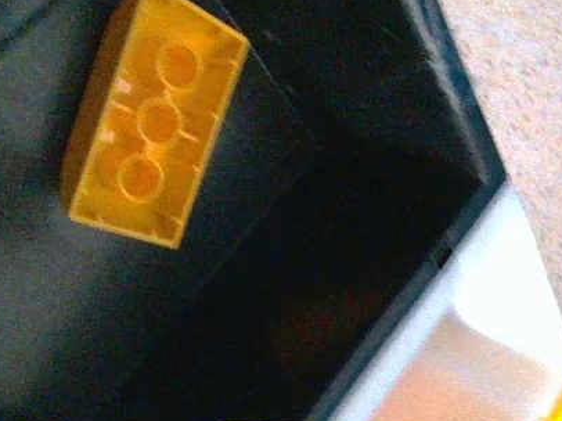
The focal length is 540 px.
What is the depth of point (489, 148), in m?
0.157
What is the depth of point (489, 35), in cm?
25.7
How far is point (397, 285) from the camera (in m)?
0.155
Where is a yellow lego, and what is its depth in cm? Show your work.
Pixel: (168, 63)
Endpoints: (109, 230), (190, 1)
Span in the image = sqrt((190 - 109)^2 + (230 - 1)^2) = 243 px
Real span: about 6.4 cm
Distance from the camera = focal length * real span / span in the image = 540 * 6.4 / 243 = 14.2 cm
